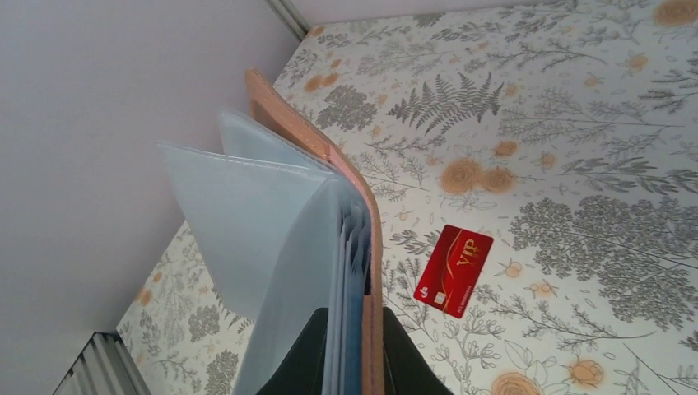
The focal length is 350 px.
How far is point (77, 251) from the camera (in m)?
0.593
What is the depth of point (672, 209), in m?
0.281
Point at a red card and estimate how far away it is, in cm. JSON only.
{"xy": [461, 250], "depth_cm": 35.8}
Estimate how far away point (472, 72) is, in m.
0.457
